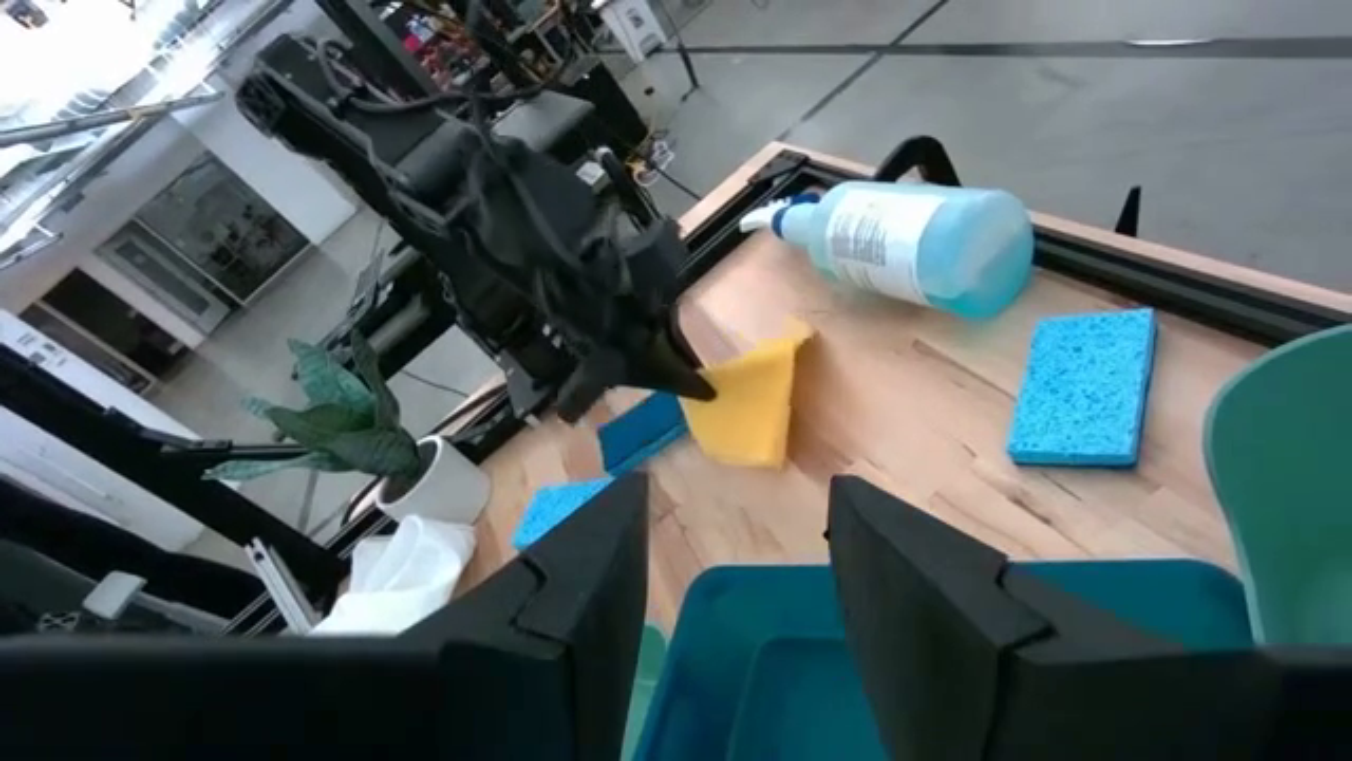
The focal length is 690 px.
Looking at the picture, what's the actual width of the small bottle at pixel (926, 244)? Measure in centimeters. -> approx. 8.2 cm
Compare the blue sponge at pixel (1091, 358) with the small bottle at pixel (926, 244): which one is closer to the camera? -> the blue sponge
